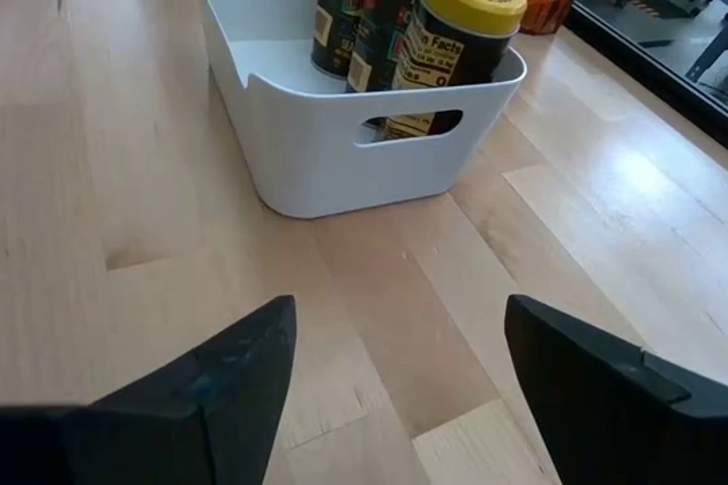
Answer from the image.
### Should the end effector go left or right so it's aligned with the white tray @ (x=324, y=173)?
Left.

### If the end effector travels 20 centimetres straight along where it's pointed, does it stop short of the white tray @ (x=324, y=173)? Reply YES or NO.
NO.

